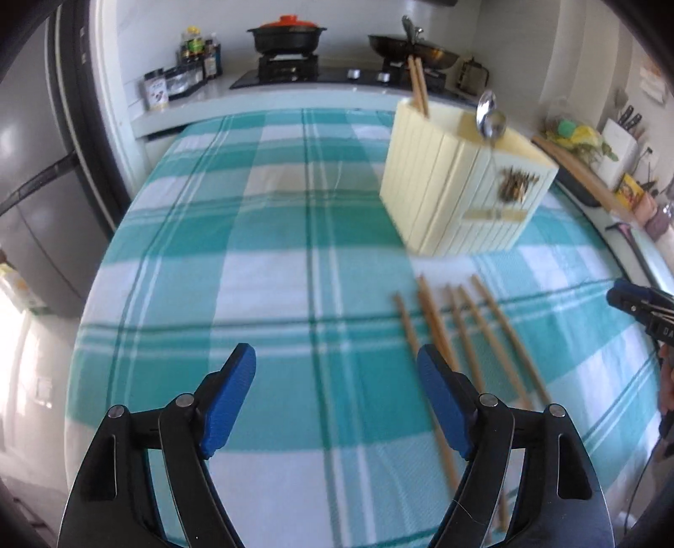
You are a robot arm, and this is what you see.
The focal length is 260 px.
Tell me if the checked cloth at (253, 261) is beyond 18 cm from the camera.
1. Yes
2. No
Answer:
1. Yes
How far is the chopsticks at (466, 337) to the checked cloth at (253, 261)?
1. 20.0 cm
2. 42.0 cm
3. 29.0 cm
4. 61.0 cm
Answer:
1. 20.0 cm
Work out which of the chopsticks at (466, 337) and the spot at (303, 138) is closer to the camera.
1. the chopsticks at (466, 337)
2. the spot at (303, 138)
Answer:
1. the chopsticks at (466, 337)
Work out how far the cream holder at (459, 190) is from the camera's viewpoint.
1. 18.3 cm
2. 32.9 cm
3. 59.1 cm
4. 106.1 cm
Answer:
1. 18.3 cm
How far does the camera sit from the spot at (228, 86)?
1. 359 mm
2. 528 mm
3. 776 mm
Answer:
2. 528 mm
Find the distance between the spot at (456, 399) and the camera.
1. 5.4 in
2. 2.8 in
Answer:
2. 2.8 in
